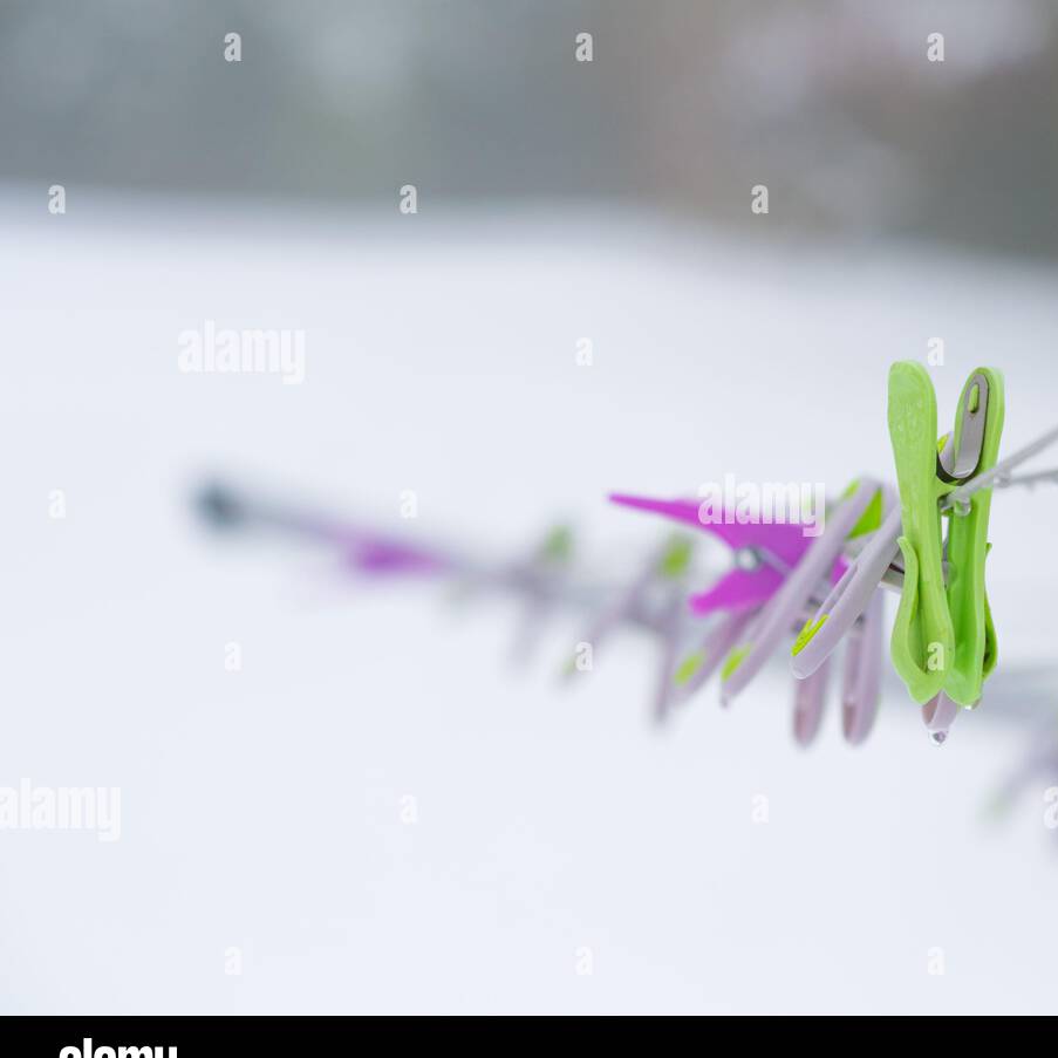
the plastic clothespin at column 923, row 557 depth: 391 millimeters
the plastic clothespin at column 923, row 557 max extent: 76 millimeters
